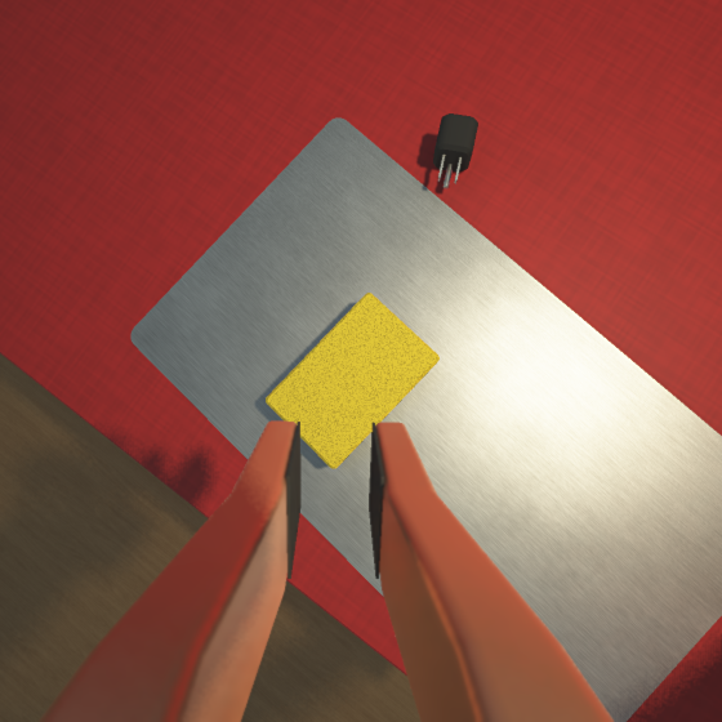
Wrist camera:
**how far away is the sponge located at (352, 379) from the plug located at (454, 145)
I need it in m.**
They're about 0.188 meters apart.

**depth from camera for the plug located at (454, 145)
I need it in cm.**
33.9 centimeters or so.

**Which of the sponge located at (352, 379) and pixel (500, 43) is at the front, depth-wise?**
Closer: the sponge located at (352, 379)

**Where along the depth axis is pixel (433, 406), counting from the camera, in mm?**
About 354 millimeters.

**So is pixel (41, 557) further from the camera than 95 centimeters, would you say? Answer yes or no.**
Yes

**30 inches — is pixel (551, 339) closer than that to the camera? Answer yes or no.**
Yes

